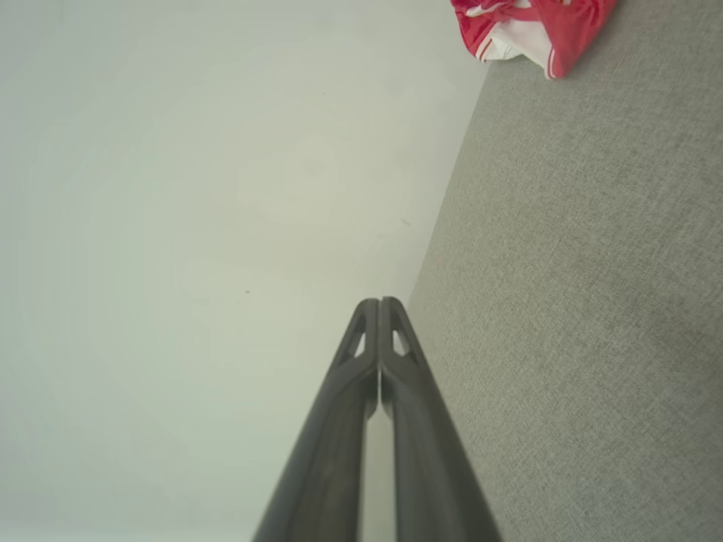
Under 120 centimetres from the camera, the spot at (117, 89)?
yep
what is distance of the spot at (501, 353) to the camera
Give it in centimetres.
approx. 24.3 centimetres
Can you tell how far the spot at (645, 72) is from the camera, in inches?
approx. 6.7 inches
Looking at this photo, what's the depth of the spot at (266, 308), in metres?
approx. 0.617 metres
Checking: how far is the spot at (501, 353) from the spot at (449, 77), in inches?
approx. 17.0 inches
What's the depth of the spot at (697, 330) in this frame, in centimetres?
approx. 12.3 centimetres
